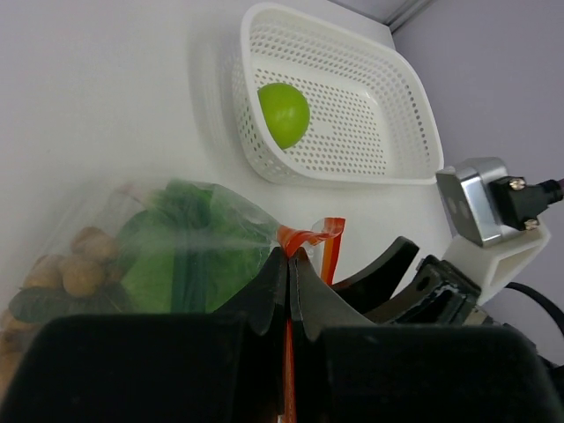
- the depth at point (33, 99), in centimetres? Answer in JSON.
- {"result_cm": 32.4}
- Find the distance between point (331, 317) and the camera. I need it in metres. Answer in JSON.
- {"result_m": 0.077}
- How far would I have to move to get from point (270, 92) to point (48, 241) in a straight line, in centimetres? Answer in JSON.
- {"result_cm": 27.5}
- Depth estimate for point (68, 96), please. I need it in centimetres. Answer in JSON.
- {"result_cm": 34.3}
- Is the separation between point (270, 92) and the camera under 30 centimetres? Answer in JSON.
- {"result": false}
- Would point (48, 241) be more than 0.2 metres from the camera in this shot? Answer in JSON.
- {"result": true}
